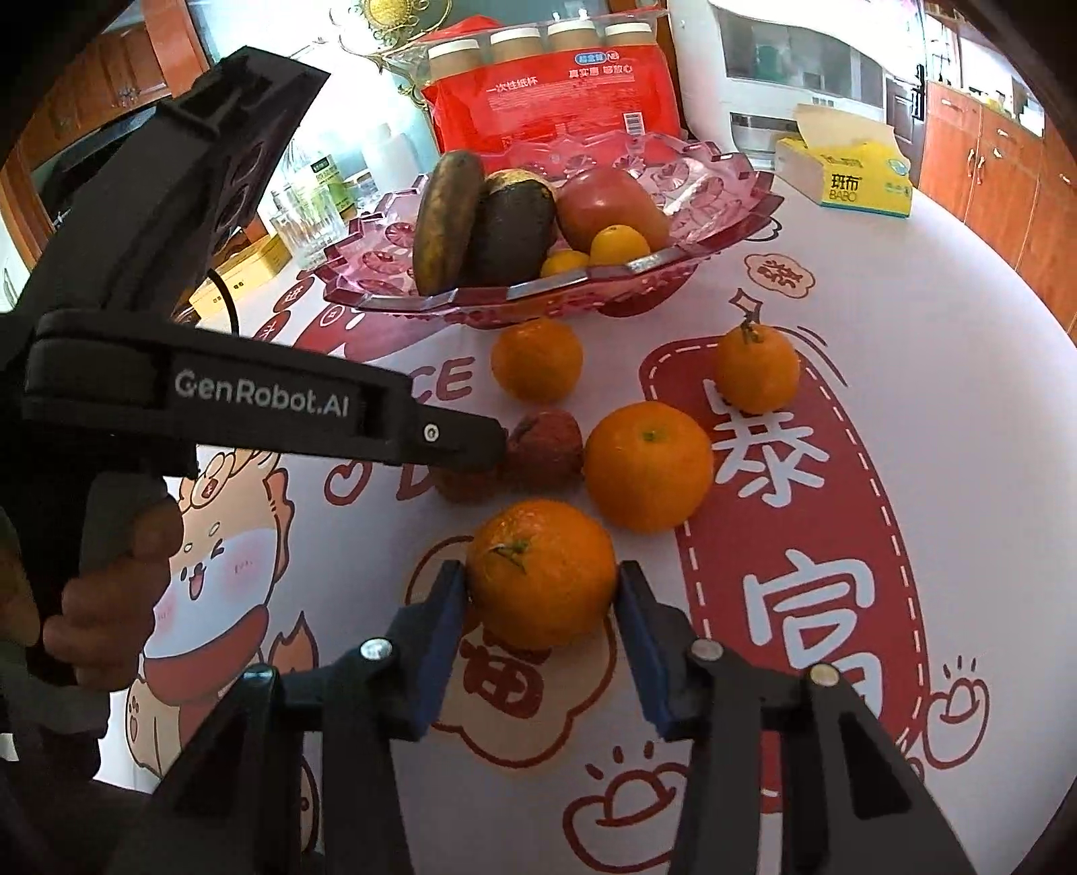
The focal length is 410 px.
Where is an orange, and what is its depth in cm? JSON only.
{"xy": [540, 563], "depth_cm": 10.5}
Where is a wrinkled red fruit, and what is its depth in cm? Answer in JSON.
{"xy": [544, 457], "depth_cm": 14.8}
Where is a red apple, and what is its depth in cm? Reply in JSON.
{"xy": [600, 198], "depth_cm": 19.1}
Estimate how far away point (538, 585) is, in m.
0.10
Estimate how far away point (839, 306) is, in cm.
19.0
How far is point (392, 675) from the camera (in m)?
0.07
